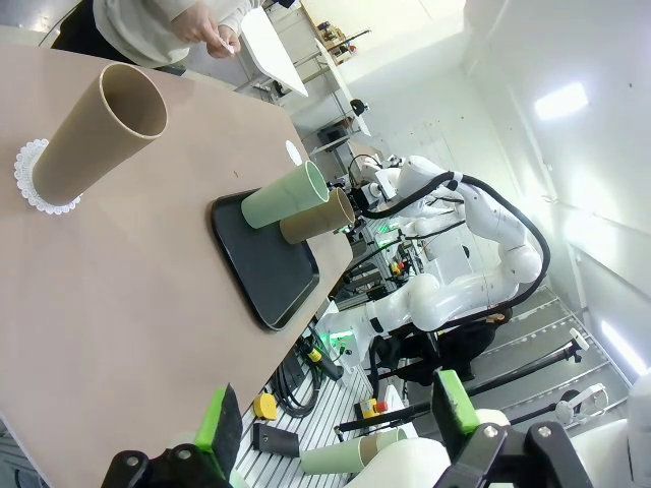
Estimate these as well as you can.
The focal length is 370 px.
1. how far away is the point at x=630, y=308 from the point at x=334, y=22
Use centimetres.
Somewhere around 489.2 centimetres.
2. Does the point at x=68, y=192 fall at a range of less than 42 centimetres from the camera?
yes
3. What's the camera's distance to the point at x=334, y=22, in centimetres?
427.6 centimetres, roughly.
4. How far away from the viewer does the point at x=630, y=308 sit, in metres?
2.719 metres or so.
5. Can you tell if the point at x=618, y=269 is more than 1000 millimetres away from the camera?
yes
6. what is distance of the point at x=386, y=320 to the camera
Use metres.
1.135 metres or so.
